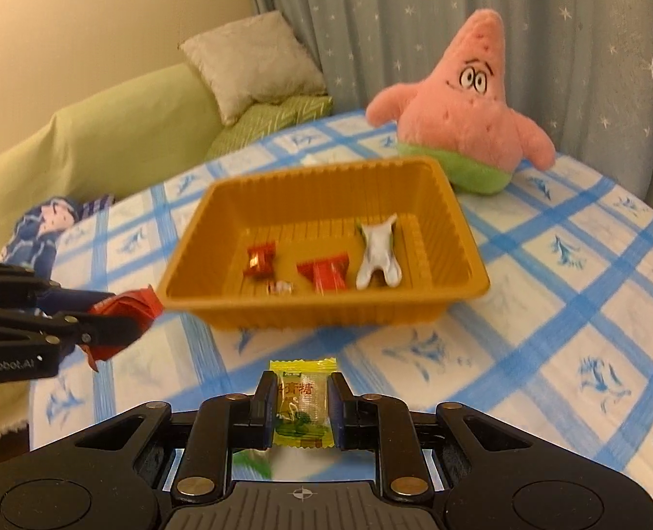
<question>Measure the surface at (561, 197) to the surface at (521, 353), straight line.</question>
<answer>296 millimetres or so.</answer>
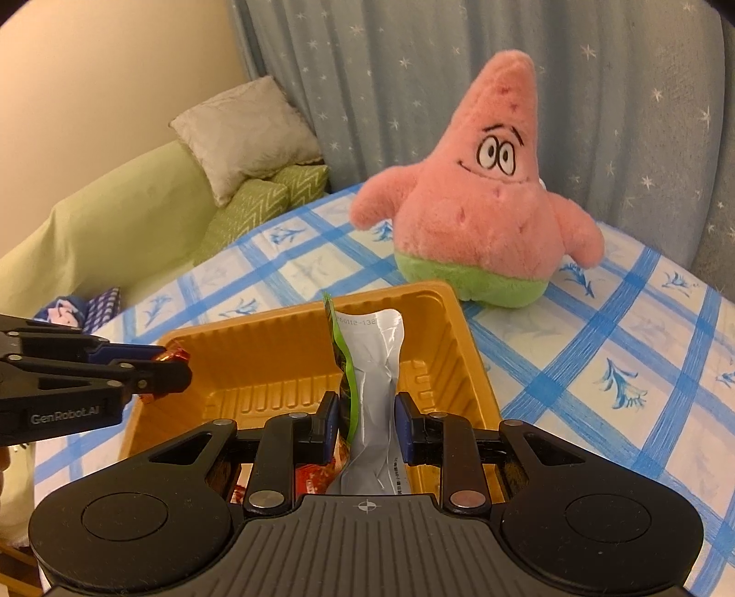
<question>Measure the surface at (308, 158) to the surface at (301, 278), straight line.</question>
<answer>863 millimetres or so.</answer>
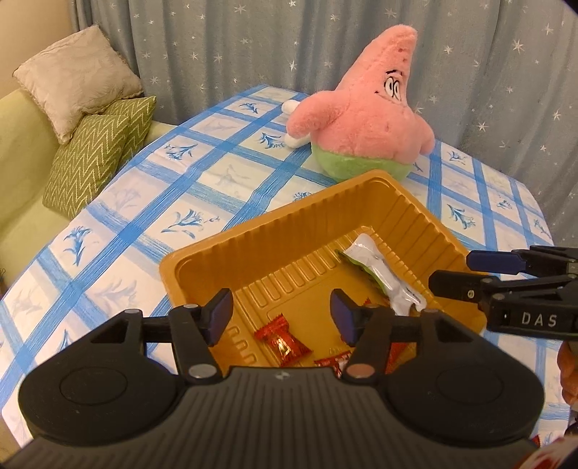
<question>Measure the surface at (227, 285) to the surface at (153, 105), straight line.</question>
<answer>811 millimetres or so.</answer>
